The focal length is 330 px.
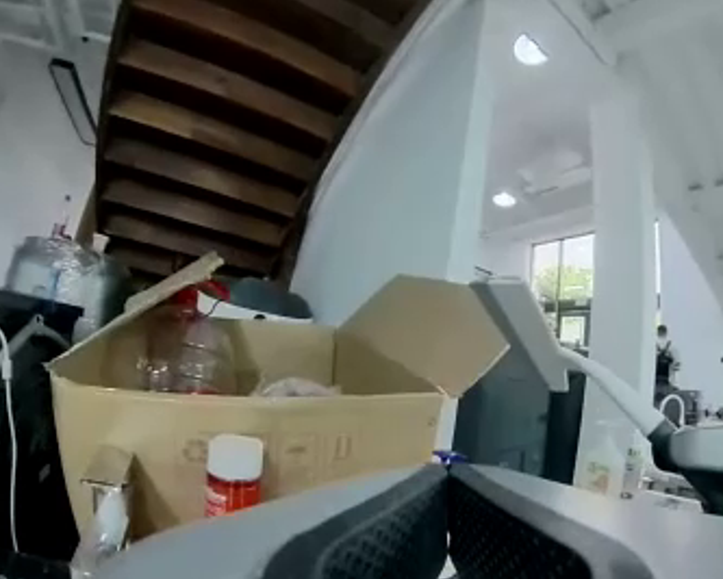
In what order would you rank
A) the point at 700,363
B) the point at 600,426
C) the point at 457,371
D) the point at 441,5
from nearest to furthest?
1. the point at 457,371
2. the point at 600,426
3. the point at 441,5
4. the point at 700,363

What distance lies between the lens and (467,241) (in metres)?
0.88

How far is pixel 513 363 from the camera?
1039 mm

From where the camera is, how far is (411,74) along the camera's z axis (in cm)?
151.4

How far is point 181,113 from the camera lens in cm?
160.9

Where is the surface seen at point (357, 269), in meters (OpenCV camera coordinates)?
(-0.020, -0.084, 1.417)

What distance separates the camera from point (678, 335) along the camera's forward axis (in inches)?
142.40

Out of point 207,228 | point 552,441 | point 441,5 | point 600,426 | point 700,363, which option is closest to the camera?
point 600,426

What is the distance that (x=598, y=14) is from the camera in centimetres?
108.3

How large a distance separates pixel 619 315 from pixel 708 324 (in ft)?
15.36

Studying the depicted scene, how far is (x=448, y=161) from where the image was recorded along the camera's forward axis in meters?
0.97

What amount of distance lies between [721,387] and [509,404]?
202.99 inches

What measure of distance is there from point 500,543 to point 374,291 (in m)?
1.15

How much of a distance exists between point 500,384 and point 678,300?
530.7 cm

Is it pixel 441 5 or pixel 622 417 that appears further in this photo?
pixel 441 5

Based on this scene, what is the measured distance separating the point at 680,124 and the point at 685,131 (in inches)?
3.27

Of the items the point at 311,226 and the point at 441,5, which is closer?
the point at 441,5

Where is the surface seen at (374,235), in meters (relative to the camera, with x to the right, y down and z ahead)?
(0.049, -0.222, 1.335)

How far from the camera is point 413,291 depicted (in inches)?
35.10

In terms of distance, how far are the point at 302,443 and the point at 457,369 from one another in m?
0.28

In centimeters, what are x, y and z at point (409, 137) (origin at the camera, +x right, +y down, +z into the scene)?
(17.8, -63.6, 129.4)

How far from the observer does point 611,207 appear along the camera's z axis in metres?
1.21

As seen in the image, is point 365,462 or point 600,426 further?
point 600,426
